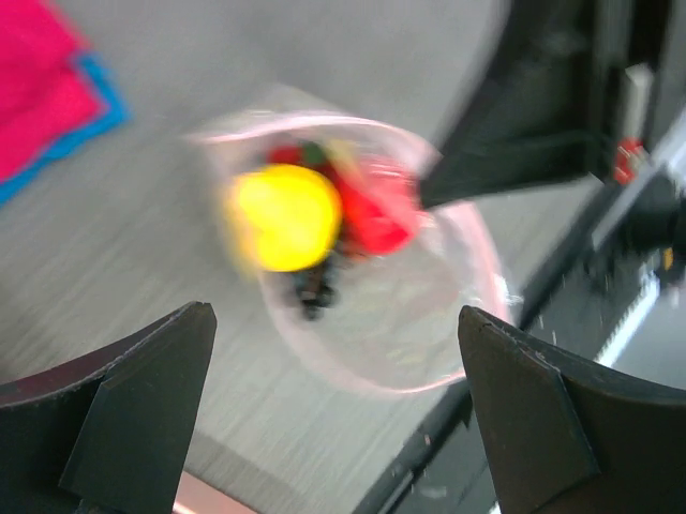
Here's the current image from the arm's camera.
Query: how far away is the spot at pixel (577, 374) from the camera in this shot
Answer in cm. Answer in a sentence.
Result: In this image, the depth of the spot at pixel (577, 374) is roughly 8.3 cm.
Query: What's the depth to the spot at pixel (629, 78)? Answer in cm. Answer in a sentence.
Result: In camera coordinates, the spot at pixel (629, 78) has a depth of 15.9 cm.
Query: How far does the camera sit from the spot at pixel (236, 414)? Answer in cm. Answer in a sentence.
Result: The z-distance from the camera to the spot at pixel (236, 414) is 44.1 cm.
Query: Depth estimate for the spot at pixel (411, 480), please. Answer in cm. Answer in a sentence.
Result: The range from the camera to the spot at pixel (411, 480) is 49.3 cm.
